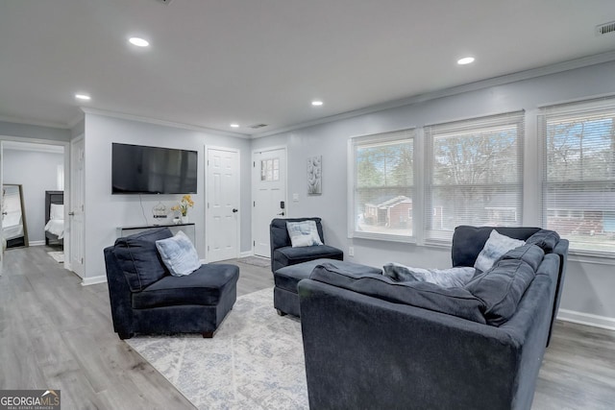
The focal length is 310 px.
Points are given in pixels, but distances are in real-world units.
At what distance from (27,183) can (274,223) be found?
23.0 ft

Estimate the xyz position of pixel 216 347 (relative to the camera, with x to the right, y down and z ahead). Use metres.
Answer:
(-0.72, 1.14, 2.48)

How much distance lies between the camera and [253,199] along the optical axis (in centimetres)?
622

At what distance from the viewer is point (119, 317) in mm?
2586

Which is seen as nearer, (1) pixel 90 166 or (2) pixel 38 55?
(2) pixel 38 55

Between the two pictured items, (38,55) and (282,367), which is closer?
(282,367)

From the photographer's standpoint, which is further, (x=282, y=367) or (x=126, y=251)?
(x=126, y=251)

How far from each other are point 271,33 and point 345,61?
2.70 feet

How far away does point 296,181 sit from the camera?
5.41m

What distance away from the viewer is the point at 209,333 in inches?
103

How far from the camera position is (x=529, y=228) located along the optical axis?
2947 mm

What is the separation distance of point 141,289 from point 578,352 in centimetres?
348

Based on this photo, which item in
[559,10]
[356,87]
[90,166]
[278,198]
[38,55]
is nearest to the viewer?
[559,10]

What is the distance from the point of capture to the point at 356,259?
4578mm

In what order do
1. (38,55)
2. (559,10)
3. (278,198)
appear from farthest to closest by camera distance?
(278,198) → (38,55) → (559,10)

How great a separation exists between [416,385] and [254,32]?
2468mm

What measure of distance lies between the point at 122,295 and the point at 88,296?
65.0 inches

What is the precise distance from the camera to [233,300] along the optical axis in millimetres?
3217

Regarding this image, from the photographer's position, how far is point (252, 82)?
11.1ft

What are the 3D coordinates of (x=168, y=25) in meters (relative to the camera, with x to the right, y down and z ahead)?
(-1.01, -1.31, 2.26)

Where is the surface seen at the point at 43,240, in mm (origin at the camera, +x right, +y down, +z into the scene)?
(-6527, 880, 7684)

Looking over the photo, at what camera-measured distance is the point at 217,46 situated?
102 inches

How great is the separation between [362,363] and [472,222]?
9.16ft
